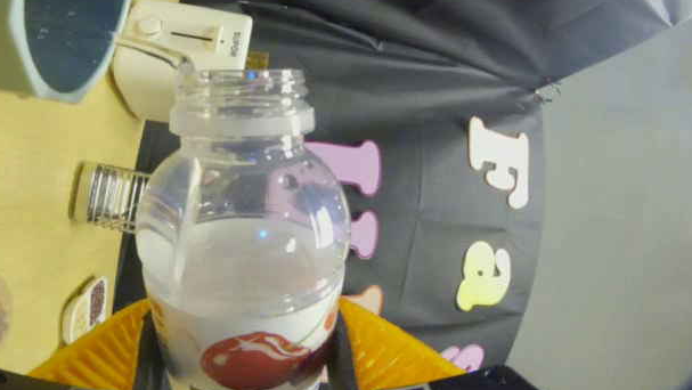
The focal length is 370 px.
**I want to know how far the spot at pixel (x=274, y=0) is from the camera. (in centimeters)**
89.5

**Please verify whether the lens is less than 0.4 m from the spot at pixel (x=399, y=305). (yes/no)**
no

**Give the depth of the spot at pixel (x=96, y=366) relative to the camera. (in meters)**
0.080

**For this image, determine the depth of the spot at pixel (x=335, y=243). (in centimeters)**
10.3

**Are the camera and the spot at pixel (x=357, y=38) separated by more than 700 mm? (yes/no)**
yes

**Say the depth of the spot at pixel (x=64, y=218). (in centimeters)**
31.2

